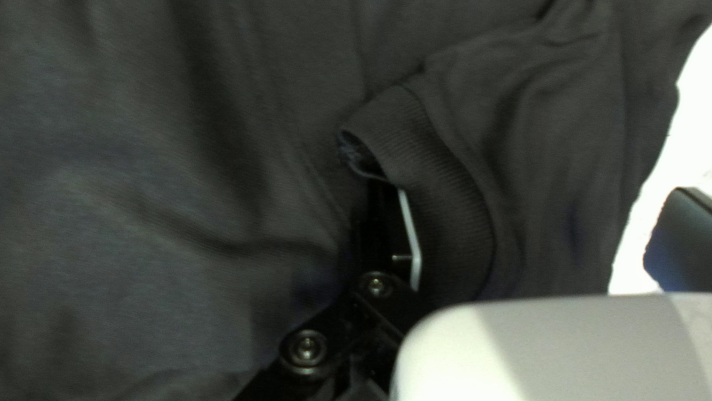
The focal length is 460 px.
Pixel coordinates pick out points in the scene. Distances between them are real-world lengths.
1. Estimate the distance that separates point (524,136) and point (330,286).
Estimated: 3.7 in.
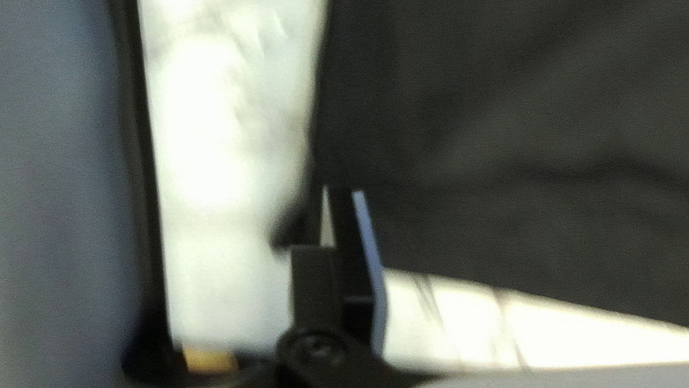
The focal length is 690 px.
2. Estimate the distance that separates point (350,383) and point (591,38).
Estimated: 15.3 in.
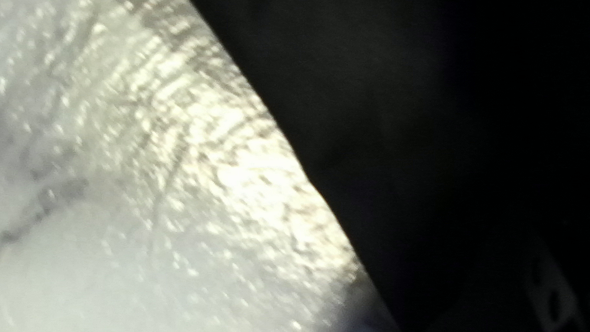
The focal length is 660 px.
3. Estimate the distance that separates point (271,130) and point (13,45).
Estimated: 2.6 in.
